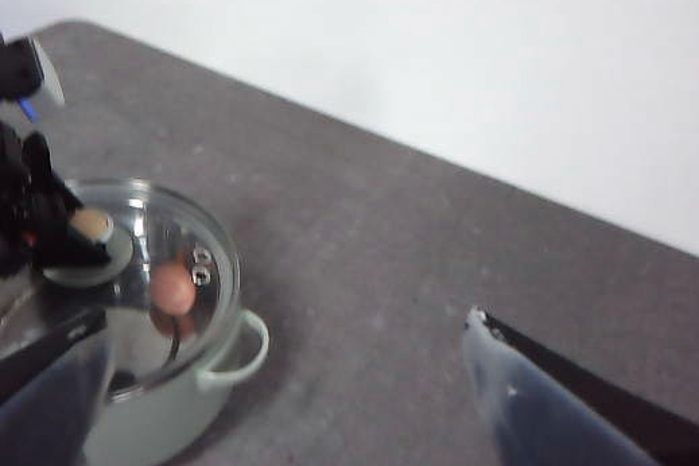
Query: 60 centimetres forward along the gripper axis — would that still leave it short of the egg at (170,284)?
A) Yes
B) No
Result: B) No
Query: Is the pot at (174,426) positioned to the left or right of the gripper in this frame?
A) right
B) left
Result: B) left
Query: How much lateral travel brings the tool tip in line with the egg at (170,284)?
A) 11.0 centimetres to the left
B) 11.0 centimetres to the right
Result: A) 11.0 centimetres to the left
Query: What is the depth gap between the gripper fingertips and the pot at (174,426), along the approach direction only?
A) 26.4 centimetres
B) 12.9 centimetres
C) 6.4 centimetres
Result: A) 26.4 centimetres
